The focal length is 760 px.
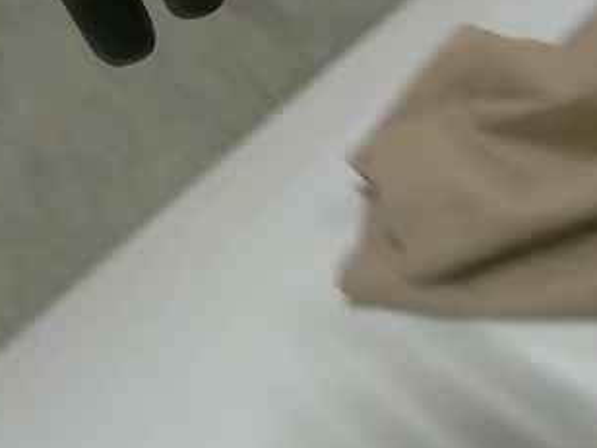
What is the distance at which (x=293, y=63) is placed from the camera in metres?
0.750

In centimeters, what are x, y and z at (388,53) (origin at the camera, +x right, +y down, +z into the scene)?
(8.2, -15.5, 68.4)

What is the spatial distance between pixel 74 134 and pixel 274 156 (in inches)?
6.97

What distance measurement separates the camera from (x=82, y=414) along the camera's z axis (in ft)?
1.727

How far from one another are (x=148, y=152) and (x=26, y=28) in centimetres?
14.3

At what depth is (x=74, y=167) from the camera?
0.702 meters

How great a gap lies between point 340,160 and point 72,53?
265 mm

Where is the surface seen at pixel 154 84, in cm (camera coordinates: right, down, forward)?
(-12.7, -12.6, 70.8)

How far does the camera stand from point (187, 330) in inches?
20.60

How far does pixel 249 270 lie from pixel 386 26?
33.6 cm

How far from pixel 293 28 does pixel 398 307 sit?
41.7cm

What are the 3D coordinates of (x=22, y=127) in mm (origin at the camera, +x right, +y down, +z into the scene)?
(-230, -82, 679)

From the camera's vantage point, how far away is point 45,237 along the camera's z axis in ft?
2.315

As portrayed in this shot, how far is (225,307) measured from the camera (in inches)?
20.25

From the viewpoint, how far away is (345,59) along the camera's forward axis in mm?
752

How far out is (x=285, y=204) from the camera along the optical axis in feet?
1.878

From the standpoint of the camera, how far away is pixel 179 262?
0.616 metres
